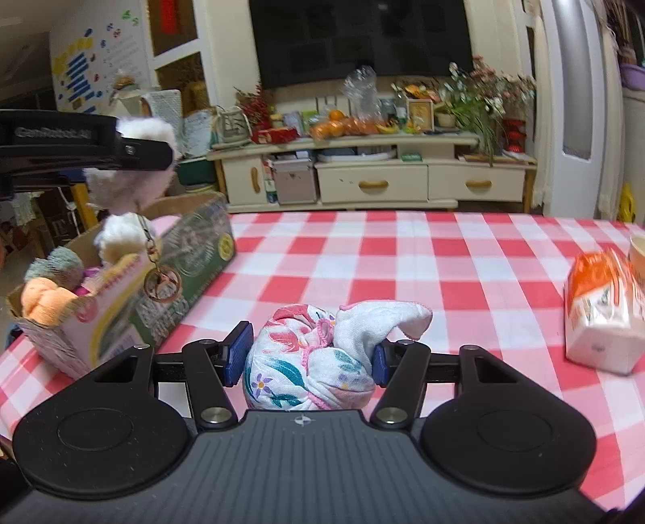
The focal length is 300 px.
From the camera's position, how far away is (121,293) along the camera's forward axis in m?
0.24

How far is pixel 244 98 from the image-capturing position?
171.3cm

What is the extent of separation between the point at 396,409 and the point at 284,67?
1956 millimetres

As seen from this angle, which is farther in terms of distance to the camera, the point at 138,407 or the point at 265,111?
the point at 265,111

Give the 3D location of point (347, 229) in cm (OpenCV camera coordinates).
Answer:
(5.5, -6.0, 49.6)

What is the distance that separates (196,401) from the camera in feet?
0.22

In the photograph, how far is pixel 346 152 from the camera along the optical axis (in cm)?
156.1

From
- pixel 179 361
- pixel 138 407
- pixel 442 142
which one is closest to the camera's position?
pixel 138 407

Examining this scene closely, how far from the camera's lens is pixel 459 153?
1.49 meters

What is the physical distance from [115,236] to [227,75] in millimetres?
1922

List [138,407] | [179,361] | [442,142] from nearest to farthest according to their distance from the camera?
[138,407]
[179,361]
[442,142]

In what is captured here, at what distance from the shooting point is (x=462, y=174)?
4.772ft

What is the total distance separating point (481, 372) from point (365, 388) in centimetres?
5.0

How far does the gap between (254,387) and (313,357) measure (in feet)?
0.09

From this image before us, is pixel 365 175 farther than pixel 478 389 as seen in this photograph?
Yes

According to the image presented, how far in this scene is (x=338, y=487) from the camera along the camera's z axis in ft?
0.14

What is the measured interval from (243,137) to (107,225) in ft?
5.25

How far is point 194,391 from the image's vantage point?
2.84 inches

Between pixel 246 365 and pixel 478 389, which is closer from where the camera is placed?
pixel 478 389

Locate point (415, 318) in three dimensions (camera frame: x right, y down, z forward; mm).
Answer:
(49, 25, 138)

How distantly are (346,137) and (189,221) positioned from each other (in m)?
1.36

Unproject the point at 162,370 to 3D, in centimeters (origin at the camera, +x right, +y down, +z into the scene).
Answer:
(-5.2, 3.6, 9.1)

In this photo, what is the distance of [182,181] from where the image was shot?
1845 mm
